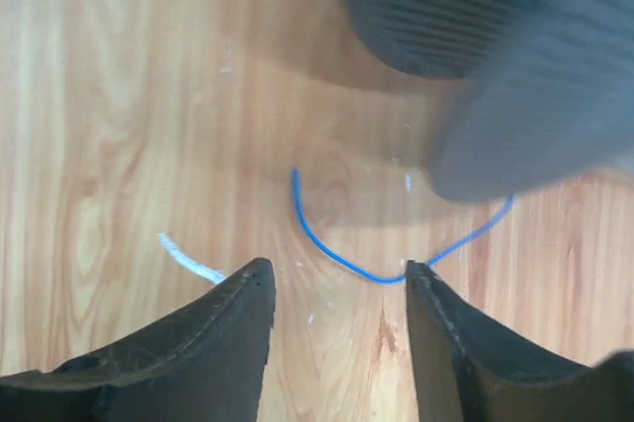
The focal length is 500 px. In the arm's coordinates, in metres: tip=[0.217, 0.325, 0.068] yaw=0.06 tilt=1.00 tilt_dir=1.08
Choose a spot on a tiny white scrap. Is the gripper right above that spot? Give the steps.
Tiny white scrap: at (185, 260)
Where the gripper would land: (250, 251)
Offset right in the picture ≈ -0.026 m
Offset up in the picture ≈ -0.001 m
Picture right, in the arm's axes = (cos(yaw), sin(yaw)) = (cos(0.06), sin(0.06)) = (0.998, 0.060)
Picture up, in the arm's axes = (-sin(yaw), cos(yaw)) = (-0.060, 0.998)
Move = offset right × picture right + offset up × picture up = -0.026 × (0.998, 0.060) + (-0.001) × (-0.060, 0.998) = (-0.026, -0.003) m
New position = tip + move = (0.217, 0.325) + (-0.026, -0.003) = (0.191, 0.322) m
Distance to move = √((-0.026)² + (-0.003)²) = 0.026 m
Lined up (within 0.02 m)? 0.026 ≥ 0.02, so no
